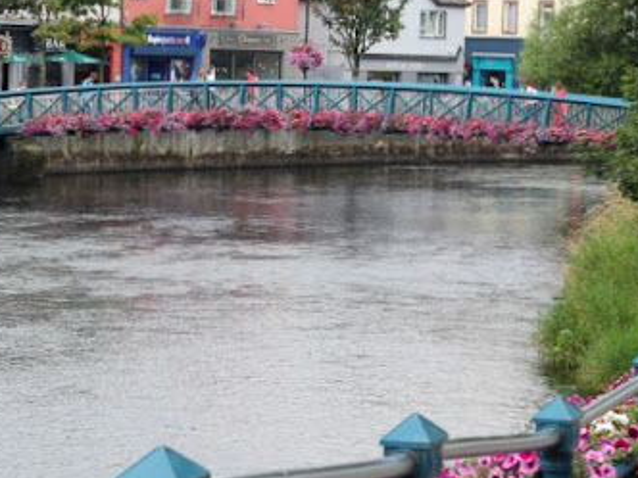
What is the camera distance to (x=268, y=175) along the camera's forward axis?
55.3 m

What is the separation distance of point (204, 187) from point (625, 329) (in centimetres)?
3071

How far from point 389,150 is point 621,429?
173 ft

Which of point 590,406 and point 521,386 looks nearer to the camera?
point 590,406

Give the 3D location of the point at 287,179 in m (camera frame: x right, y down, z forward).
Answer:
(-0.83, -1.55, 53.79)

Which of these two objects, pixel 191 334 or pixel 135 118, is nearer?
pixel 191 334

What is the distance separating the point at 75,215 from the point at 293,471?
37470mm

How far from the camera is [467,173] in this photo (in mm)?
56806

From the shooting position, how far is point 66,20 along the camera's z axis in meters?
62.9

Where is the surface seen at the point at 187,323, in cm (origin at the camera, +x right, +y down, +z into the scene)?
(-169, 109, 2651)

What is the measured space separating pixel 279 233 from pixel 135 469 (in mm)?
35144

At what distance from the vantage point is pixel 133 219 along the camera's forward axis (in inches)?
1616

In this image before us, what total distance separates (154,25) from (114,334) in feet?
145

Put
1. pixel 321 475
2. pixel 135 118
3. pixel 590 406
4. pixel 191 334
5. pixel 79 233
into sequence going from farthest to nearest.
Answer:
pixel 135 118
pixel 79 233
pixel 191 334
pixel 590 406
pixel 321 475

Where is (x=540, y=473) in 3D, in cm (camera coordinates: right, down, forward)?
(67, 71, 625)

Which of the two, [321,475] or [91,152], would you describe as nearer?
[321,475]

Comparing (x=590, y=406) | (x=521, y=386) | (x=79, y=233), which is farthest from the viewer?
(x=79, y=233)

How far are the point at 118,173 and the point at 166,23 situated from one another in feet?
62.3

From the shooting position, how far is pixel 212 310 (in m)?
27.9

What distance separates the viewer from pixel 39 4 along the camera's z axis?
2457 inches

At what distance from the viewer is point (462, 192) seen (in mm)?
49442

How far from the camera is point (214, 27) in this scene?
7340cm

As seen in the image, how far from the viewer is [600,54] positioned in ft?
193
